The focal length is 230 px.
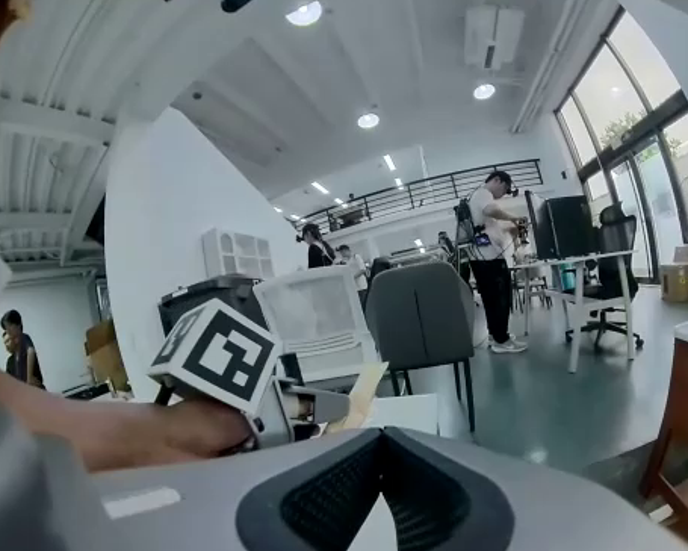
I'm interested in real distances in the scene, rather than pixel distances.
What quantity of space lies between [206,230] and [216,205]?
445 mm

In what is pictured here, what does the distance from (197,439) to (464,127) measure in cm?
709.9

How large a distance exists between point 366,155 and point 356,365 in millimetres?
6230

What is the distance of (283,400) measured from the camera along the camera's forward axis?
155mm

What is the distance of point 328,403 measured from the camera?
20.2 cm

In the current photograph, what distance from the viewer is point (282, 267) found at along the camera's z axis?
3771 mm

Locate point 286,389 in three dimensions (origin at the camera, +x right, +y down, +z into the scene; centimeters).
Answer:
(-4.9, 9.1, 17.0)

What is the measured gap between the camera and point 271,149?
6.078 metres

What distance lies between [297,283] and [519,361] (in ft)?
5.487

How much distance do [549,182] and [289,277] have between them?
20.715 feet

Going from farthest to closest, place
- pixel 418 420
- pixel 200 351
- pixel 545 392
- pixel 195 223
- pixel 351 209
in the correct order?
pixel 351 209
pixel 195 223
pixel 545 392
pixel 418 420
pixel 200 351

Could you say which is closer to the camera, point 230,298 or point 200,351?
point 200,351

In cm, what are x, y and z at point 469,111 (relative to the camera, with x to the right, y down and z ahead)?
(297.2, -436.3, 476.9)

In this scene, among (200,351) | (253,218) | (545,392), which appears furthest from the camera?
(253,218)

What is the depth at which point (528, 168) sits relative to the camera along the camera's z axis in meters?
4.497

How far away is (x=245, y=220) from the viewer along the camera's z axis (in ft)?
10.806

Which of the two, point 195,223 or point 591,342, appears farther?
point 195,223

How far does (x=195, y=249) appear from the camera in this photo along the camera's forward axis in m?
2.428

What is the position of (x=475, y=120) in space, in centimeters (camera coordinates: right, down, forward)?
(319.3, -420.6, 486.9)

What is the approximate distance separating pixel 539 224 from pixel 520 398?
3.591ft

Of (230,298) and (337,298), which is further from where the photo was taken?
(230,298)

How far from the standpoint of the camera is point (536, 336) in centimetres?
163.6

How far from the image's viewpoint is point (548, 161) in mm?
3904
